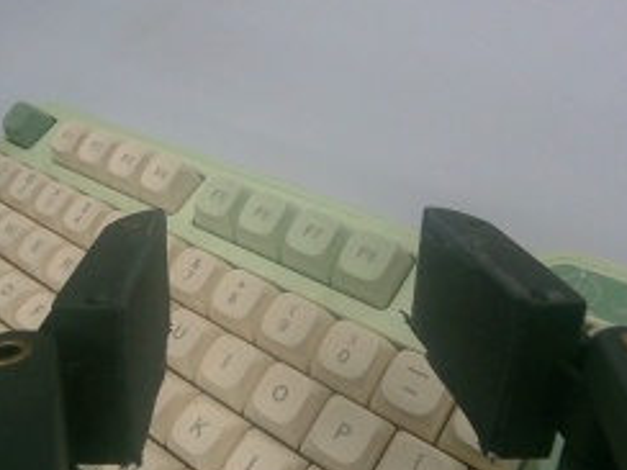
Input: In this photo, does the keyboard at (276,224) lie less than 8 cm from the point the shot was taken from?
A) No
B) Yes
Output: A
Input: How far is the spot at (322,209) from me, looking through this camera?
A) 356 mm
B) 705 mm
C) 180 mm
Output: C
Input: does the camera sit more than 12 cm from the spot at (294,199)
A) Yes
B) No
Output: A
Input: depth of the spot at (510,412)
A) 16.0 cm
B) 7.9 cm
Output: B
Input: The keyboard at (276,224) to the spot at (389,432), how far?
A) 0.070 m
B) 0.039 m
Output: A
